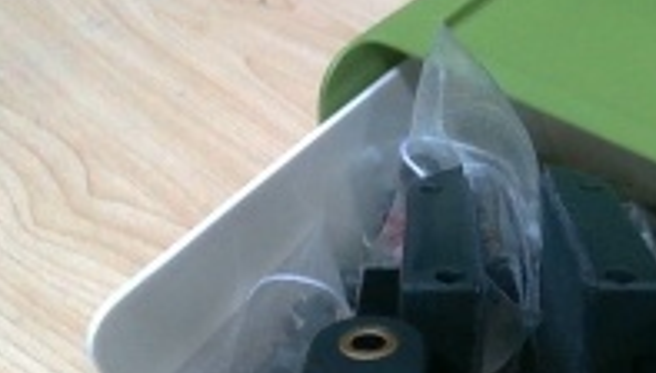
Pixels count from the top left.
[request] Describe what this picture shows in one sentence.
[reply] A white container holding dark blocky parts and clear plastic bags sits on a light wood-grain surface, with something green beside it.
[request] How far away from the viewer does the white box @ [228, 251] sit, in centimetres?
[reply] 16.2 cm, roughly.
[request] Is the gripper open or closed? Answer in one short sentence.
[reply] I can't tell from this photo whether the gripper is open or closed.
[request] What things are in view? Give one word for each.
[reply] Container, bags, parts, surface
[request] Taking 30 cm as the threshold, is the surface at [4, 28] beyond it from the camera? (Y/N)
[reply] Y
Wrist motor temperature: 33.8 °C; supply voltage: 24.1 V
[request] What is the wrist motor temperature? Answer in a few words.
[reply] 33.8 °C
